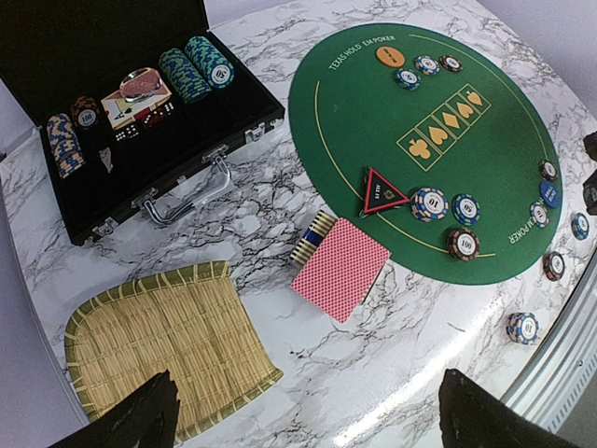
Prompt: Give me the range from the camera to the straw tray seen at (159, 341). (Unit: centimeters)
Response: Looks like 29.0 centimeters.

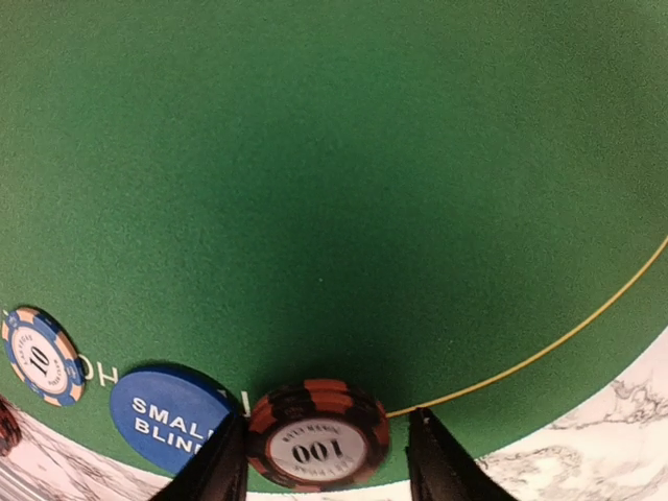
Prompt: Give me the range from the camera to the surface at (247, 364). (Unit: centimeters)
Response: Looks like 9.5 centimeters.

